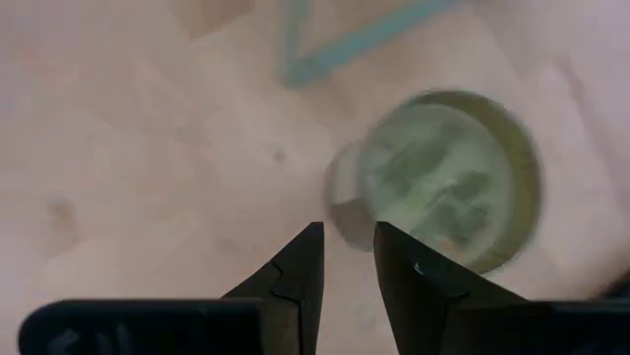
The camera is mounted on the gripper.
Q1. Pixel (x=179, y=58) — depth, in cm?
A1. 20.8 centimeters

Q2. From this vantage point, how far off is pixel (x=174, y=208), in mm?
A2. 202 millimeters

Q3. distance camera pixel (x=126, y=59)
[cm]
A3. 20.5 centimeters

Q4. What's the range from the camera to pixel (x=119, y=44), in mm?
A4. 205 millimeters

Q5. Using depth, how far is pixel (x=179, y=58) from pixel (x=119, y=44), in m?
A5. 0.039 meters

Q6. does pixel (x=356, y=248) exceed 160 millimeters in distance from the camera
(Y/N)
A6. Y

